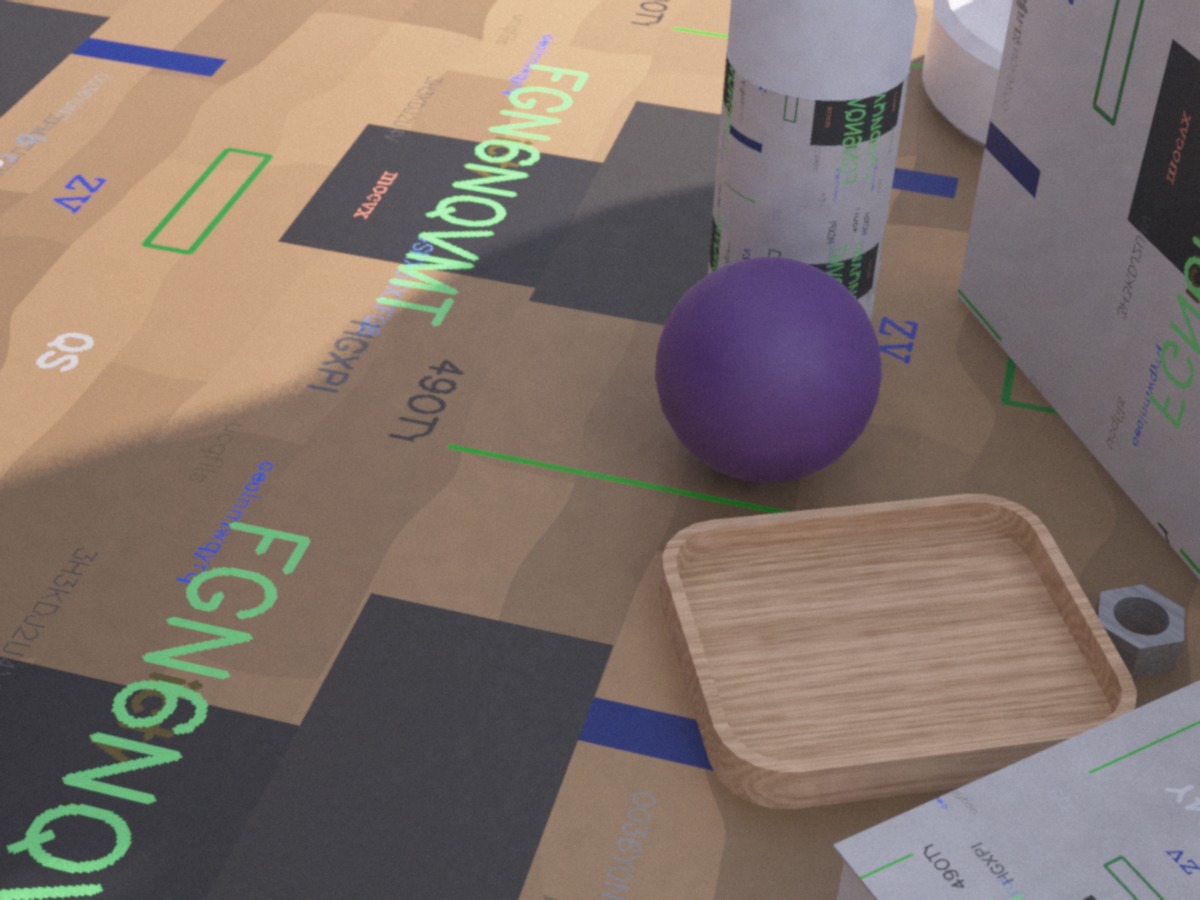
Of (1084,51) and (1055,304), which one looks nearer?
(1084,51)

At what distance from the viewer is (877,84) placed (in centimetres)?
46.0

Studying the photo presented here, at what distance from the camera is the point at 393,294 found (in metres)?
0.53

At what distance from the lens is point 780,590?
435 mm

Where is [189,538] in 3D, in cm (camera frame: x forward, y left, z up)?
(44.7, 10.0, -2.2)

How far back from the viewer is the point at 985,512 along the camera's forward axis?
0.45 meters

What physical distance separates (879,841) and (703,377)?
13.4cm

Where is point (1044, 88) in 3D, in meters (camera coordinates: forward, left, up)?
(0.474, -0.115, 0.094)

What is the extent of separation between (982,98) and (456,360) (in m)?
0.21

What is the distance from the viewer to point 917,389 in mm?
504

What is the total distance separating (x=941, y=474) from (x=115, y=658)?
0.695ft

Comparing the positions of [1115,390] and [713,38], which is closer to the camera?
[1115,390]

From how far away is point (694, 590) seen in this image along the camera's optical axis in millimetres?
434

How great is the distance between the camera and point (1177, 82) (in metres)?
0.42

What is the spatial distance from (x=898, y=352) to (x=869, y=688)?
136 millimetres

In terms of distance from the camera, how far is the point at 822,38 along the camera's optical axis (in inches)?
17.69

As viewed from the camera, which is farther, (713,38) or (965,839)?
(713,38)

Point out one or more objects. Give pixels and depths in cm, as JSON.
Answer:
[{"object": "tray", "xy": [883, 647], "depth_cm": 42.1}, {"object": "nut", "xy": [1145, 619], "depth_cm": 43.0}]
